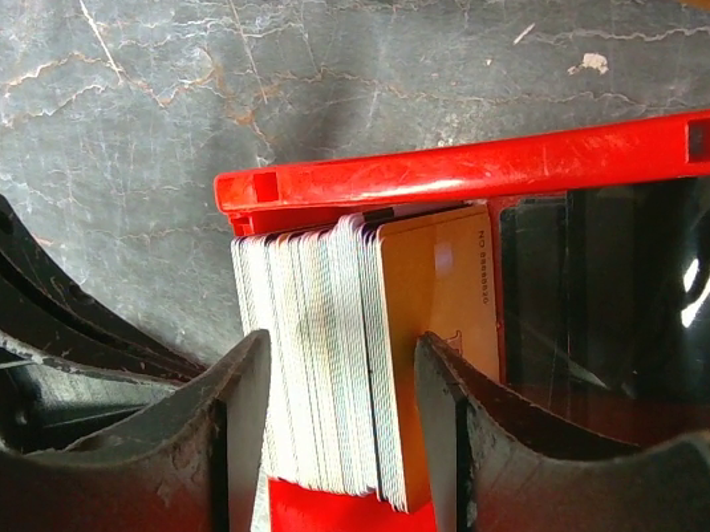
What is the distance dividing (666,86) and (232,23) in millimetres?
162

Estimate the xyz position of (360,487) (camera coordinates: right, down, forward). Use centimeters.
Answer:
(0.2, 6.9, 15.9)

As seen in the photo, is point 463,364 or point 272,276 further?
point 272,276

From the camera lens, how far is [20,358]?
5.92 inches

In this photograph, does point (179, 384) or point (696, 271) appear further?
point (179, 384)

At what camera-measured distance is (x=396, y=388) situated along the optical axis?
145 millimetres

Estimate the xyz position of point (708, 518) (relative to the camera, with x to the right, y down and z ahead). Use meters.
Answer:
(0.024, 0.017, 0.034)

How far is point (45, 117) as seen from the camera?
0.288m

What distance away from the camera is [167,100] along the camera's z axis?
0.241 m

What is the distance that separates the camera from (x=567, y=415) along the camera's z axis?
17.5 cm

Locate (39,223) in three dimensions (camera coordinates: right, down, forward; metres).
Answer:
(-0.192, -0.026, 0.311)

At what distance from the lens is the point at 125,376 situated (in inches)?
6.66

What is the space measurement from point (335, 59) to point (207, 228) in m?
0.099

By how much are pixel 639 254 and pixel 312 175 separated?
0.104m

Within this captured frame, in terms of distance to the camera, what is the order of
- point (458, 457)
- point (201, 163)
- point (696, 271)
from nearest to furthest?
point (458, 457)
point (696, 271)
point (201, 163)

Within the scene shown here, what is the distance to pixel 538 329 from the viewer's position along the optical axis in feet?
0.577

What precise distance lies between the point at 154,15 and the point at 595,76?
18.9 centimetres

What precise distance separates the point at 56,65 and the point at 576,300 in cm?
28.0

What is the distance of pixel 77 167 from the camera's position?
283mm

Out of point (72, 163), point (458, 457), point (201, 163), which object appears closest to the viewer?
point (458, 457)

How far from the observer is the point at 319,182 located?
0.390 feet

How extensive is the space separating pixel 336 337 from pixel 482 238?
2.29 inches

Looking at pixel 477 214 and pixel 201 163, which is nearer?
pixel 477 214
